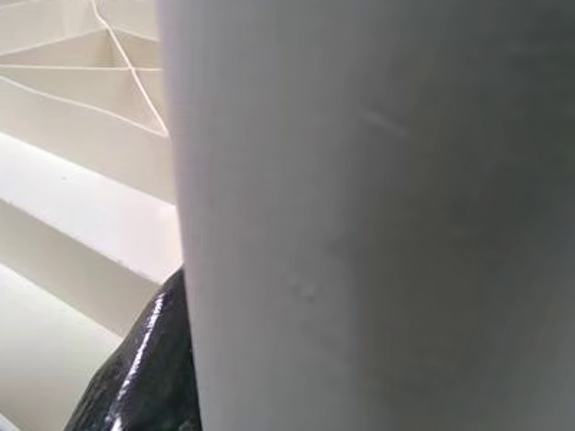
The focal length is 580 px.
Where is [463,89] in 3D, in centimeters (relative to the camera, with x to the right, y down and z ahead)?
(1.3, -0.9, 4.2)

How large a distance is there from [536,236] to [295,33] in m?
0.025

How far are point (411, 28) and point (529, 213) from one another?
18 millimetres

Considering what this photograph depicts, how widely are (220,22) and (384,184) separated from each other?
0.060ft

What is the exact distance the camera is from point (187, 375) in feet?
0.204

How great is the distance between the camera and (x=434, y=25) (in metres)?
0.040

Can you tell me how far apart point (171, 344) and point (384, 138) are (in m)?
0.035

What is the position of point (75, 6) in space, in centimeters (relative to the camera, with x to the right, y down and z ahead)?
(-18.3, -18.1, 50.4)

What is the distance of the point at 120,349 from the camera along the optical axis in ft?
0.227

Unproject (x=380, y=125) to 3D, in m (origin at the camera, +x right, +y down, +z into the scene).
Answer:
(0.007, -0.007, 0.044)

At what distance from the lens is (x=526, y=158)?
0.043m

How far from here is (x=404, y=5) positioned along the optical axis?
4.0 centimetres

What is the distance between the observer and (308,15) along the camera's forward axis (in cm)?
4.2

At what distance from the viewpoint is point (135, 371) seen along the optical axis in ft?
0.204

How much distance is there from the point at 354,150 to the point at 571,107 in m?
0.016

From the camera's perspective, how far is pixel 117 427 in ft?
0.191

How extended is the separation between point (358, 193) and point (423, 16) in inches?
0.56

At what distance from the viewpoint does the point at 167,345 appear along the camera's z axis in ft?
0.212
